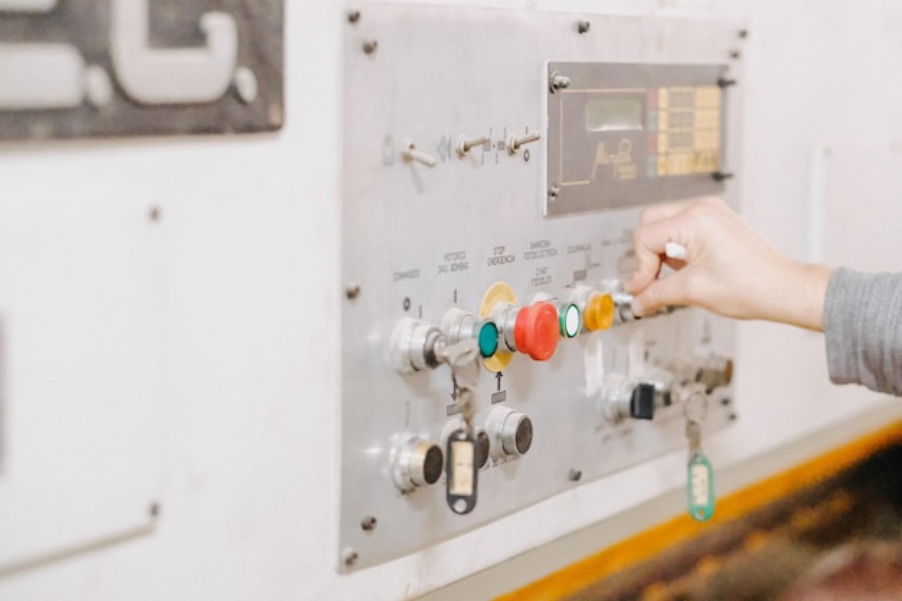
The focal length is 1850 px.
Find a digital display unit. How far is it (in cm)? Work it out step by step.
Position in the image: (633, 134)
Opposite edges: (548, 153), (725, 114)
Size in the image = sqrt((725 - 548)**2 + (153 - 114)**2) = 181 px
True size ~ 13.0 cm
Depth = focal length * true size / size in the image = 1850 * 13.0 / 181 = 132.9 cm
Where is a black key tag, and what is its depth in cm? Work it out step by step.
Position in the image: (461, 472)
Opposite edges: (460, 428), (461, 513)
Size in the image = sqrt((461 - 460)**2 + (513 - 428)**2) = 85 px
True size ~ 5.3 cm
Depth = focal length * true size / size in the image = 1850 * 5.3 / 85 = 115.4 cm
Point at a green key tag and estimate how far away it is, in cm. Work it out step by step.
Position in the image: (700, 487)
Opposite edges: (698, 453), (702, 521)
Size in the image = sqrt((702 - 698)**2 + (521 - 453)**2) = 68 px
True size ~ 5.2 cm
Depth = focal length * true size / size in the image = 1850 * 5.2 / 68 = 141.5 cm
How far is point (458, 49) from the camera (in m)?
1.169
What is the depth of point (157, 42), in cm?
98.6
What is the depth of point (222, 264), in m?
1.041
